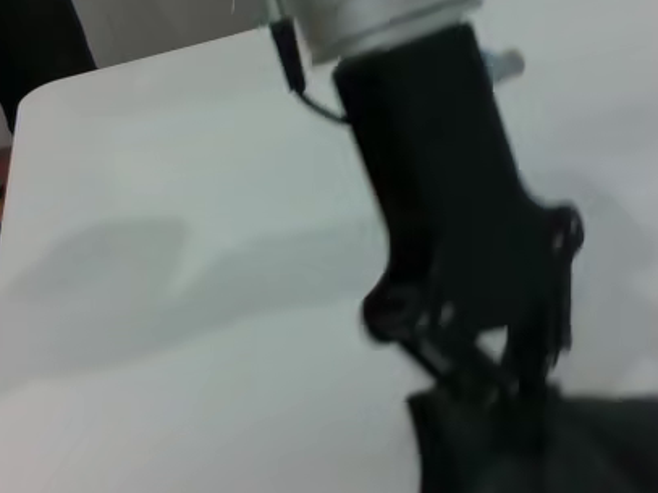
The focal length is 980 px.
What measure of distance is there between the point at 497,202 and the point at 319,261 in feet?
0.56

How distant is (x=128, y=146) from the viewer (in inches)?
23.97

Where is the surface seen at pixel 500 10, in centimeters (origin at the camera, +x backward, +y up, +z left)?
(-67.4, 16.1, -11.7)

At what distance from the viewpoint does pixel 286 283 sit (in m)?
0.47

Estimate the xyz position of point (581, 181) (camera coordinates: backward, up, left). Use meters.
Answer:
(-0.498, 0.033, -0.128)

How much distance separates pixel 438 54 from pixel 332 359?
6.29 inches

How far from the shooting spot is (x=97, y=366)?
446 millimetres

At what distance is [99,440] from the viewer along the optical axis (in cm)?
40.8

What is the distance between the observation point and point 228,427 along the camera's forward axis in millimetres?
401

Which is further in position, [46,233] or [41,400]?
[46,233]

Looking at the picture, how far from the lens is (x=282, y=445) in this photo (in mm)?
387

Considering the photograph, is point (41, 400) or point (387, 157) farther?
point (41, 400)

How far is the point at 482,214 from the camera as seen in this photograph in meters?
0.32

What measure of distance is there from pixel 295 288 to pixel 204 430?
0.09m

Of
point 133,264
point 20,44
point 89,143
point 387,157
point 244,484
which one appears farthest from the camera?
point 20,44

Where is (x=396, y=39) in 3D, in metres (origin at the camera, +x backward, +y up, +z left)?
(-0.309, 0.065, -0.021)

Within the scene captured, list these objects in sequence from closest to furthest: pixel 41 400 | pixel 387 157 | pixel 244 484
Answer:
pixel 387 157 < pixel 244 484 < pixel 41 400

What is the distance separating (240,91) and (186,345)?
0.24 metres

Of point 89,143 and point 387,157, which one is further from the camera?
point 89,143

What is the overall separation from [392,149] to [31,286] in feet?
0.85

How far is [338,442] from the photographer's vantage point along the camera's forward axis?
0.38 m

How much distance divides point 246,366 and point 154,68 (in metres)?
0.33

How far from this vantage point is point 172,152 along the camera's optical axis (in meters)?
0.59
